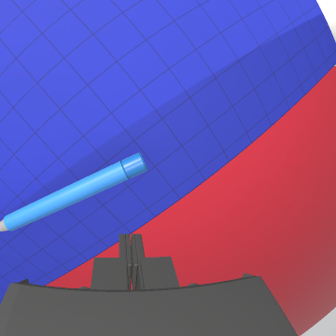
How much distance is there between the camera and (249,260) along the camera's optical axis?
126.4 cm

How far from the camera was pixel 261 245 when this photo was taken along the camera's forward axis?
4.079ft

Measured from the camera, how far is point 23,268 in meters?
0.156

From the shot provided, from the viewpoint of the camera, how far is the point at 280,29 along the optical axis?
137 mm

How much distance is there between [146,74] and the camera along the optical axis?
0.421 ft

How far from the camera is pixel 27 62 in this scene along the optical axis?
4.20 inches

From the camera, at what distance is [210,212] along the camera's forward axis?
1047 millimetres

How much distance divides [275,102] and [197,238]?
1018 mm

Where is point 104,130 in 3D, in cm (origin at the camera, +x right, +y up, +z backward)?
(-4.0, 2.3, -13.4)

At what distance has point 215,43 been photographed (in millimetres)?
131

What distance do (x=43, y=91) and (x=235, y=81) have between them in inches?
5.02

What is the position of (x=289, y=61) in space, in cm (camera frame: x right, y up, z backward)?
(10.1, 8.2, -14.8)

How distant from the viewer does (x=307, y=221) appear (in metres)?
1.294

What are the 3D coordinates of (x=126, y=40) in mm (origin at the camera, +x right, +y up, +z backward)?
(-22, 77, -118)

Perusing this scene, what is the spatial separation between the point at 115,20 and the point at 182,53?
0.047 metres
